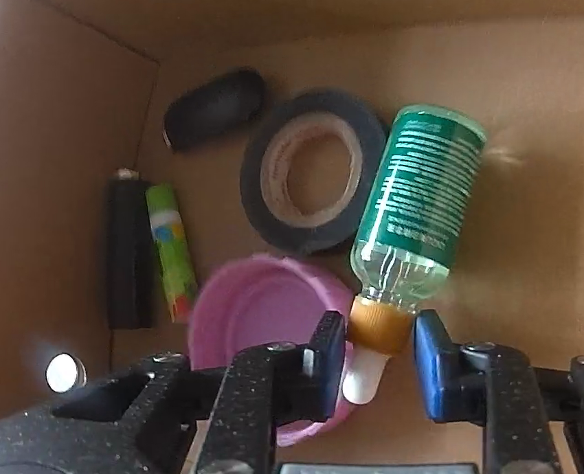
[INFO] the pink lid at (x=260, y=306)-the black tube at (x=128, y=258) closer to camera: The pink lid.
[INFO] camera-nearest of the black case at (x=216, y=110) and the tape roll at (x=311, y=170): The tape roll.
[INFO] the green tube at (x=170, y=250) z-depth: 23.6 centimeters.
